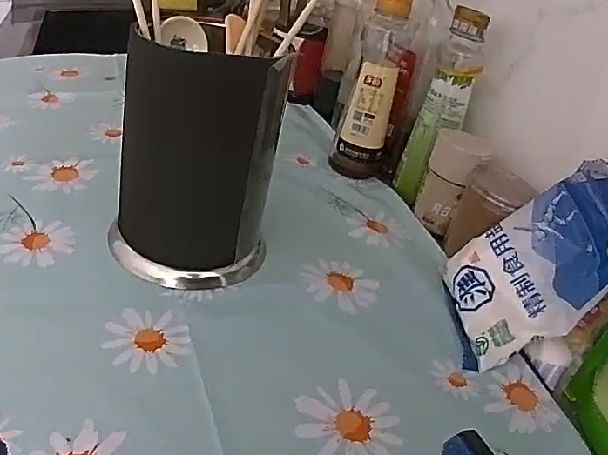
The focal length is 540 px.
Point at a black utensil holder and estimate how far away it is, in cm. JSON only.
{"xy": [200, 160], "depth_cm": 32.1}
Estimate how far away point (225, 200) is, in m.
0.343
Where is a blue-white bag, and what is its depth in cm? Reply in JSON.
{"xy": [549, 264], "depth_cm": 34.3}
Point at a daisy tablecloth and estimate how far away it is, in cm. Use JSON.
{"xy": [226, 447], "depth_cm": 27.8}
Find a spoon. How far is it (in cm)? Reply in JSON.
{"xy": [183, 34], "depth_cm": 35.3}
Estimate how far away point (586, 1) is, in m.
0.322
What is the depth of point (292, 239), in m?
0.438
